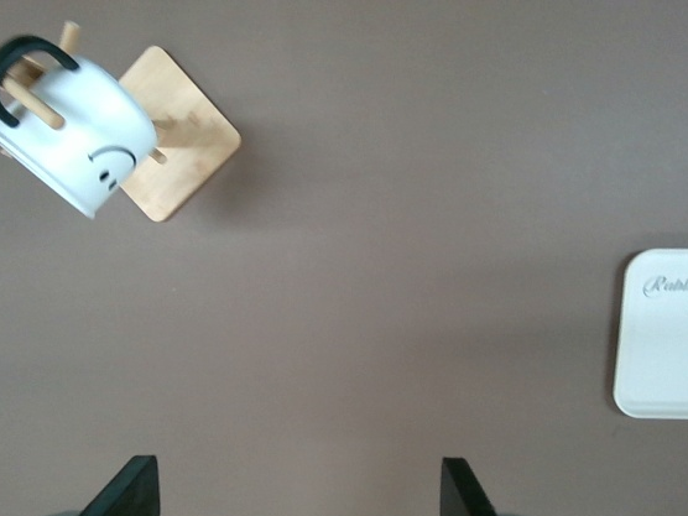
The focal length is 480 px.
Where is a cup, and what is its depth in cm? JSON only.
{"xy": [83, 160], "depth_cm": 34.3}
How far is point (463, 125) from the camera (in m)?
0.592
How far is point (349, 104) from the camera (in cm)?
59.7
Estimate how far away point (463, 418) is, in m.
0.652
